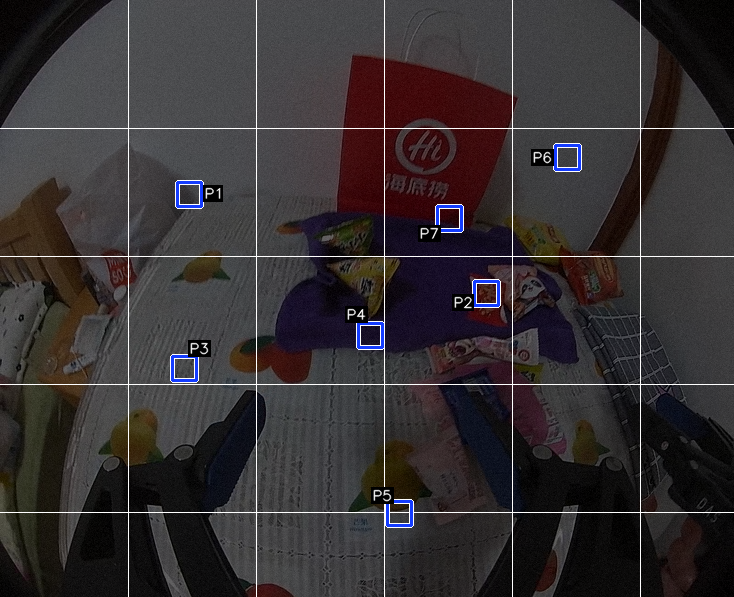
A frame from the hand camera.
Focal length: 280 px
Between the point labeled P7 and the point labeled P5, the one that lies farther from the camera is the point labeled P7.
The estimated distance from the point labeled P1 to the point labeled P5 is 63.2 centimetres.
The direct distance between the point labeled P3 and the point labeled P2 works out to 36.5 centimetres.
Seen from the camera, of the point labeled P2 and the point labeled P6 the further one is the point labeled P6.
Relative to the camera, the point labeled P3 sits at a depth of 24.3 centimetres.
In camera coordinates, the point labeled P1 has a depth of 46.3 centimetres.
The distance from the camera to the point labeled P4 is 27.1 centimetres.
